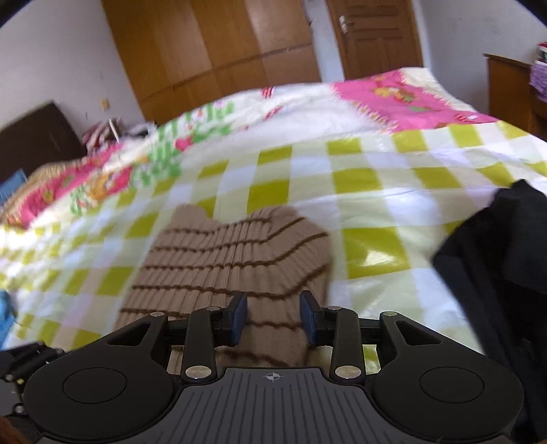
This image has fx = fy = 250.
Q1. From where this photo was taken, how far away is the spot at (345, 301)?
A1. 18.6 cm

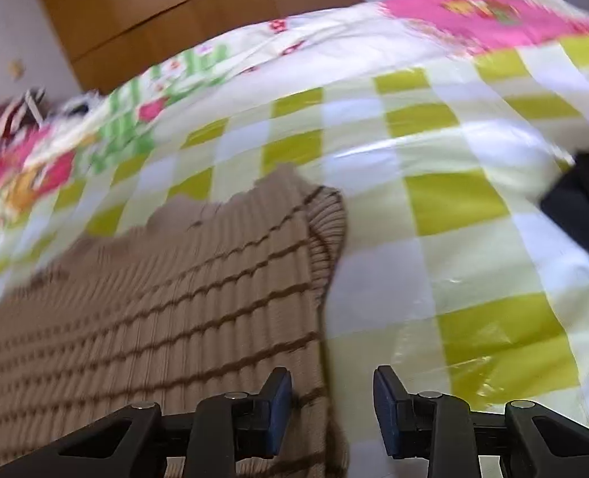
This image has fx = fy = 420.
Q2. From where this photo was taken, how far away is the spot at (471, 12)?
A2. 60.7 cm

